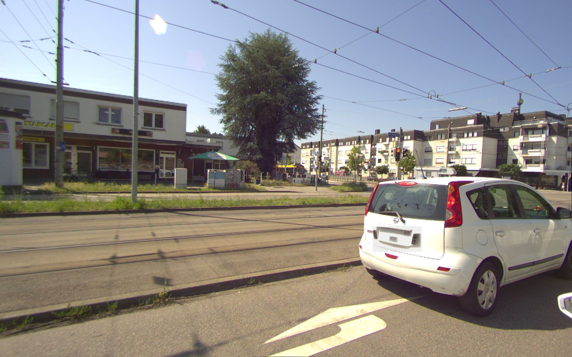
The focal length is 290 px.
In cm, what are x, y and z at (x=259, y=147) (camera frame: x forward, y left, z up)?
(3856, 378, 426)

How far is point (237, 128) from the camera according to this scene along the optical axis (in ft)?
120

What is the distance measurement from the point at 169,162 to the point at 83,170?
34.9 feet

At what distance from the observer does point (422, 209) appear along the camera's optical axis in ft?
11.6

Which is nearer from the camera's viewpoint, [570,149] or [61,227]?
[61,227]

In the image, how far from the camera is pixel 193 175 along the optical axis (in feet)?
80.1

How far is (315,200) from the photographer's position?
13.3 meters

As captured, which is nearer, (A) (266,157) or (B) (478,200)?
(B) (478,200)

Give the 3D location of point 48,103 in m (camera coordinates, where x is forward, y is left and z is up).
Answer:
(21.72, 17.77, 5.49)

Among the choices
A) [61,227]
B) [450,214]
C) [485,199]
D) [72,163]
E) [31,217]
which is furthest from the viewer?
[72,163]

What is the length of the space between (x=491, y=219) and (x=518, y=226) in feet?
2.01

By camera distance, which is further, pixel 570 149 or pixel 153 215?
pixel 570 149

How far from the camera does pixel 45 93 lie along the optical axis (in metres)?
21.6

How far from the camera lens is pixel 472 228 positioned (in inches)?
128

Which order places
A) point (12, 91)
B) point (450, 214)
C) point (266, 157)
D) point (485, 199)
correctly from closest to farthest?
point (450, 214) → point (485, 199) → point (12, 91) → point (266, 157)

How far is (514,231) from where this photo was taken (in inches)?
144

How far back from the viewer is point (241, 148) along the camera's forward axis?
3639 centimetres

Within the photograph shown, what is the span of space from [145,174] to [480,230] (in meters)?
23.3

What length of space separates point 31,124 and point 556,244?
93.9 ft

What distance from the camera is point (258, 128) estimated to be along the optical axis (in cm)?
3774

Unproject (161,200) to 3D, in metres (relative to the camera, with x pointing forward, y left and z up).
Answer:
(10.43, 4.51, -0.69)

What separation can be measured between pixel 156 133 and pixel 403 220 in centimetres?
2585

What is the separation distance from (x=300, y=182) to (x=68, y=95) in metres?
21.0
